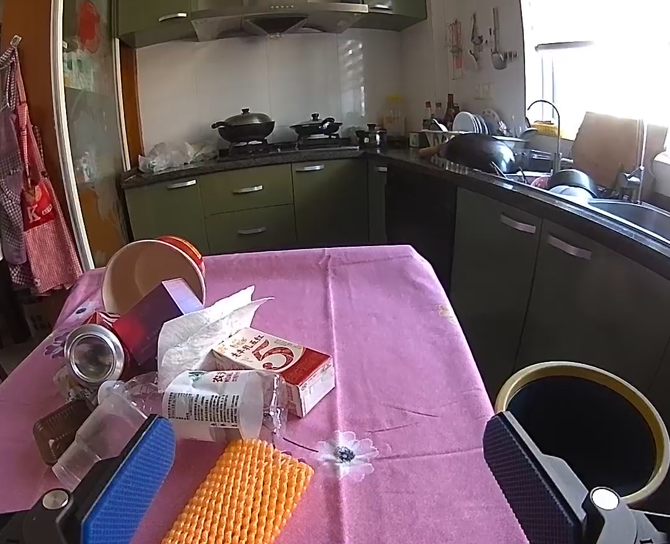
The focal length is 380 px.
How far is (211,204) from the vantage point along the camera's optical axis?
1.85m

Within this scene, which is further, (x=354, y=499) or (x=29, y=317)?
(x=29, y=317)

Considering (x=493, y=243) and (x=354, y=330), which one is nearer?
(x=354, y=330)

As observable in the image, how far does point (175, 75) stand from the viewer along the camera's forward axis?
2000 mm

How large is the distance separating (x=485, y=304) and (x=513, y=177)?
0.43 meters

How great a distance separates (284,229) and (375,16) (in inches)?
55.42

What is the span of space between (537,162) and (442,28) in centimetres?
117.5

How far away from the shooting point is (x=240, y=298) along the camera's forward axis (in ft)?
1.20

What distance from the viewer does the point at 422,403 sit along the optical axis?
32.7 centimetres

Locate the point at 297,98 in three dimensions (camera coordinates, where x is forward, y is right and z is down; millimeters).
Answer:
(2242, -231, -1116)

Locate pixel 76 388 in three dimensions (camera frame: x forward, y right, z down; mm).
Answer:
(300, -256, 109)

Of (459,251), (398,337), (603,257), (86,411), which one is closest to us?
(86,411)

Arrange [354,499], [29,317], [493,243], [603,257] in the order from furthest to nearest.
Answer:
[29,317], [493,243], [603,257], [354,499]

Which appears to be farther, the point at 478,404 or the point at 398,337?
the point at 398,337

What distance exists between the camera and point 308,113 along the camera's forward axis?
2290 millimetres

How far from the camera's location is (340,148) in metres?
1.94

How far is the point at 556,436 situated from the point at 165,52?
8.506 ft

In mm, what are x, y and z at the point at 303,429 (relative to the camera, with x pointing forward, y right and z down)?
(303, -27, 134)

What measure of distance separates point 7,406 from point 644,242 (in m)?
1.00

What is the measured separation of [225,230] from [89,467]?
69.73 inches

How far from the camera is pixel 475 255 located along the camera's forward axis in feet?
3.63

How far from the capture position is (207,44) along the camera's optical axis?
198.0 cm

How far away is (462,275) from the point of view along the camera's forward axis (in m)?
1.20
